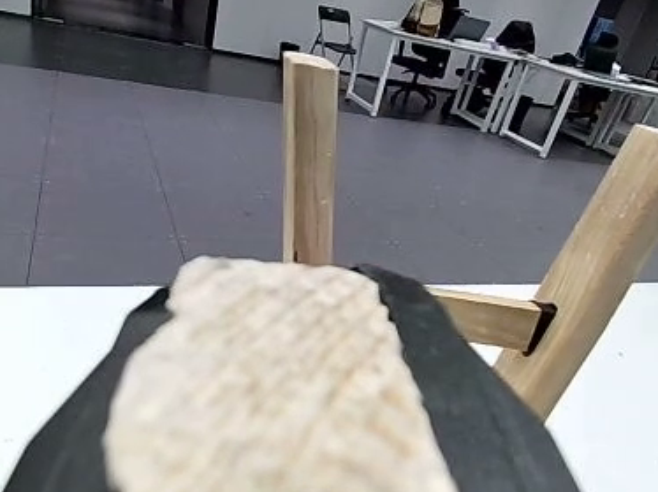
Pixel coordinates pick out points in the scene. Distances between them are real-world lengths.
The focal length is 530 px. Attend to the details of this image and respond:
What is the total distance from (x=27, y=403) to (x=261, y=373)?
29.3 cm

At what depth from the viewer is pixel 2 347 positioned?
0.331 metres

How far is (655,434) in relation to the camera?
40.6 centimetres

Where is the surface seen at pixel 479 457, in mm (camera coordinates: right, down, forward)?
(17, 24, 59)

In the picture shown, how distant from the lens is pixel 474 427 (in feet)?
0.204

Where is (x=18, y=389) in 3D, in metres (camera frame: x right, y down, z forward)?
(-0.180, 0.083, 0.304)

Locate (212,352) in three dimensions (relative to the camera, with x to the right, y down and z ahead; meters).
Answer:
(-0.015, 0.014, 0.068)

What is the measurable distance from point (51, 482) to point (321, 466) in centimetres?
2.8

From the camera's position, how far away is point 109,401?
62 millimetres

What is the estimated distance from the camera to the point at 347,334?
71 mm

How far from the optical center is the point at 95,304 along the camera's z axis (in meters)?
0.388

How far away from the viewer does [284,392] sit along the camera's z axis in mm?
63

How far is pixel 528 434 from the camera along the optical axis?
63 millimetres

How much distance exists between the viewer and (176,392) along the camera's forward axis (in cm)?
6.3
